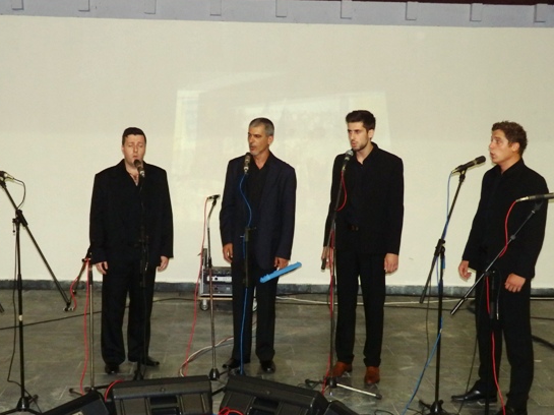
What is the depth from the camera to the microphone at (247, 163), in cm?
568.0
